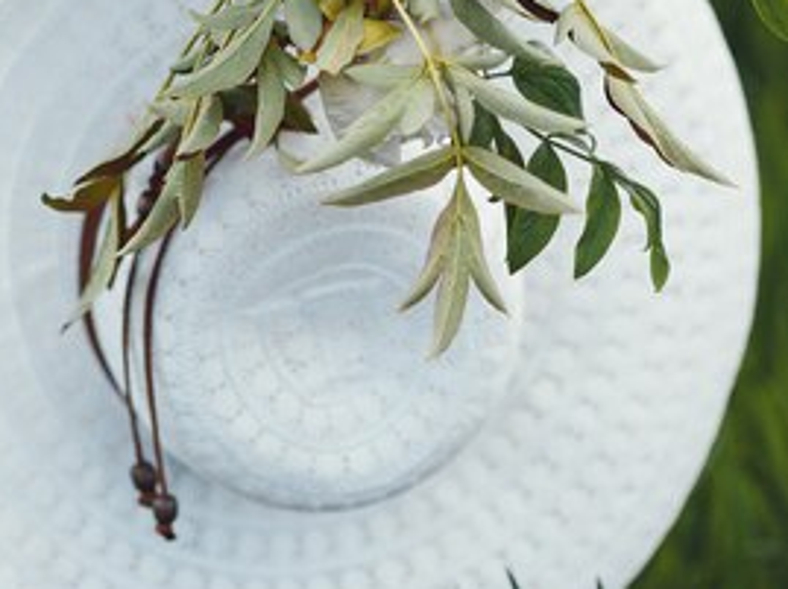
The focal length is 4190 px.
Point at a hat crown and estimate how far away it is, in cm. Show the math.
Position in the image: (311, 344)
Opposite edges: (145, 262), (487, 417)
Span in pixels = √((487 - 145)² + (417 - 262)²) = 375 px
Physical span ≈ 17.8 cm
Depth = focal length · physical span / span in pixels = 4190 · 17.8 / 375 = 198.9 cm
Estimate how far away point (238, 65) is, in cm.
178.4
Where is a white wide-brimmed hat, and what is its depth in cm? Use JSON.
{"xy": [247, 341], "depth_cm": 198.5}
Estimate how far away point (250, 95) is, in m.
1.840
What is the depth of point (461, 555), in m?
2.095
